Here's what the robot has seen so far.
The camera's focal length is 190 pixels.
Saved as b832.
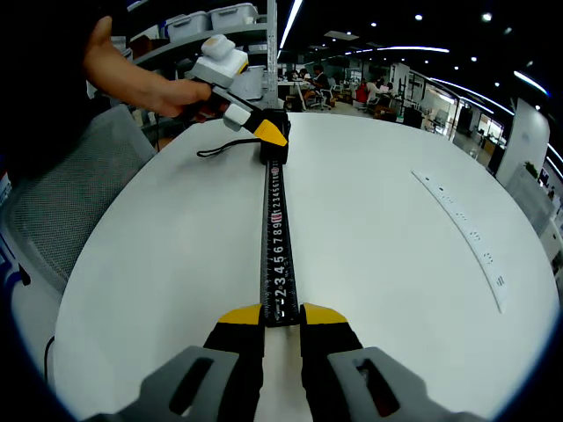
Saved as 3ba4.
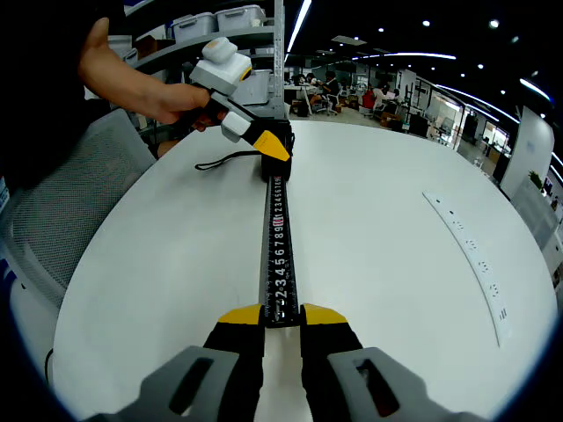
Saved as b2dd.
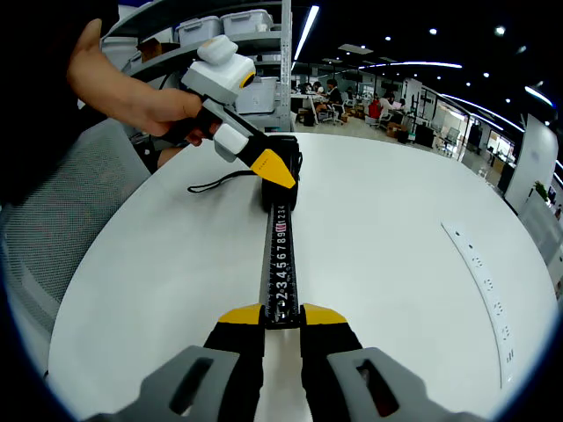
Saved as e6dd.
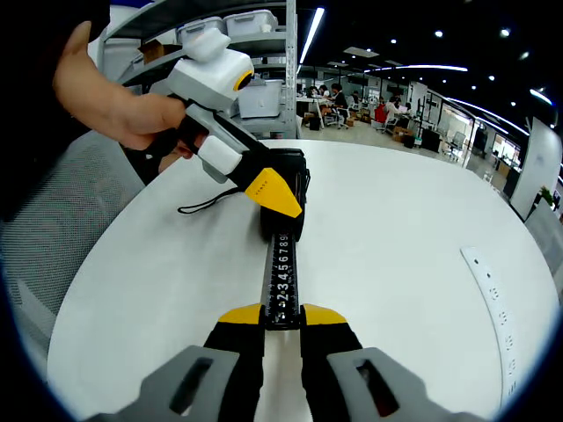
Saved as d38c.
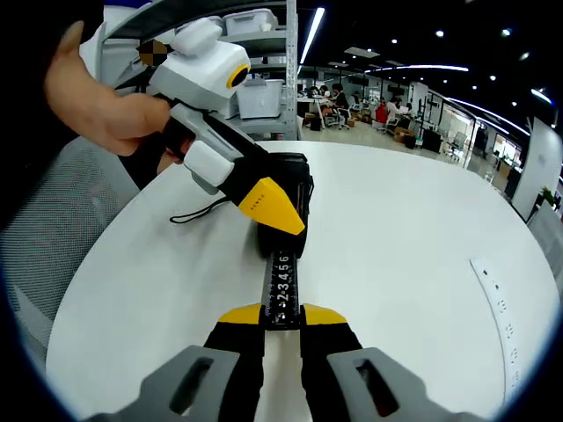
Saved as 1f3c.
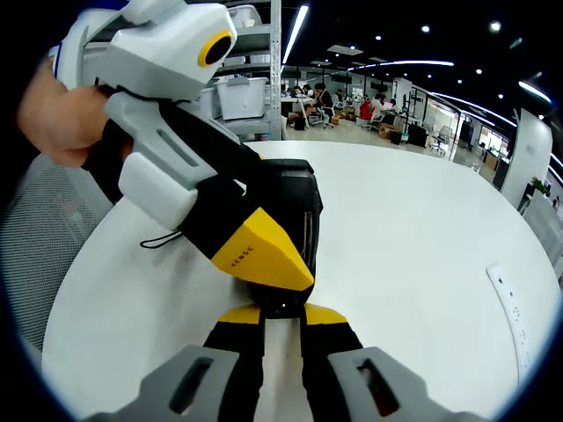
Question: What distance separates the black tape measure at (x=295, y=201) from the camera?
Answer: 9.8 centimetres.

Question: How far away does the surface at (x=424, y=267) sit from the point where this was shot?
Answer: 14.7 centimetres.

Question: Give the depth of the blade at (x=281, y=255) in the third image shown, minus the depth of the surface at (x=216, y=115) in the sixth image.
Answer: -92.6 centimetres.

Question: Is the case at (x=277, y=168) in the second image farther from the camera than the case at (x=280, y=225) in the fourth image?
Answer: Yep.

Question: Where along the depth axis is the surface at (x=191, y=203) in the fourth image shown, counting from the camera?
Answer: 26.3 centimetres.

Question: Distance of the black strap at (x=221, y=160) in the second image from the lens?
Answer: 32.4 centimetres.

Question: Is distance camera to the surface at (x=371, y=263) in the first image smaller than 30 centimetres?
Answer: Yep.

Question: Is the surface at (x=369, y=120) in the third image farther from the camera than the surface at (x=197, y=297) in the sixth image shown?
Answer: Yep.

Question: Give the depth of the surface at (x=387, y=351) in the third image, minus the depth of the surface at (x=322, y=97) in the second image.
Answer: -358.0 centimetres.

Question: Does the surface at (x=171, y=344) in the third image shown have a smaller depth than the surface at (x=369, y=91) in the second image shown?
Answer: Yep.

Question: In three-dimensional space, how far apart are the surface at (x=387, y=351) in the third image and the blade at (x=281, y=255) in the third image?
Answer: 12.6 centimetres.

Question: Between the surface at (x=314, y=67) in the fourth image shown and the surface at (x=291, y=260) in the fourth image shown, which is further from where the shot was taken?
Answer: The surface at (x=314, y=67) in the fourth image shown.

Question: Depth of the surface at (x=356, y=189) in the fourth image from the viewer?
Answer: 29.7 centimetres.

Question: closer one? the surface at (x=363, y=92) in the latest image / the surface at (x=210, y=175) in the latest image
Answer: The surface at (x=210, y=175) in the latest image.

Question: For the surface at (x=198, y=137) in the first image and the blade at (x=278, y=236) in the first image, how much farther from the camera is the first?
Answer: 27.3 centimetres.

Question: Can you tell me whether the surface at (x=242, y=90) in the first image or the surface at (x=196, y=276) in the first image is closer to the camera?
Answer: The surface at (x=196, y=276) in the first image.

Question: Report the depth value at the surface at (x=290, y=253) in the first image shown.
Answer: 14.9 centimetres.

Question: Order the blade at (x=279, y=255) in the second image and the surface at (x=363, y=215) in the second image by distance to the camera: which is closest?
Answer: The blade at (x=279, y=255) in the second image.

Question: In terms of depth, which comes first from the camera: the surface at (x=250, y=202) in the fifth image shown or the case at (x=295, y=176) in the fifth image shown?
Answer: The surface at (x=250, y=202) in the fifth image shown.

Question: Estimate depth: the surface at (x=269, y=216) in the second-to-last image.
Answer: 13.2 centimetres.

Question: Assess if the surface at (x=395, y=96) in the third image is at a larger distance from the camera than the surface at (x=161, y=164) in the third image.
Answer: Yep.

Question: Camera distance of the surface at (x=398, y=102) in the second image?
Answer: 357.5 centimetres.

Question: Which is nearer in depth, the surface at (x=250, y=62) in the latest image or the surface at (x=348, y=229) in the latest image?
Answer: The surface at (x=348, y=229) in the latest image.

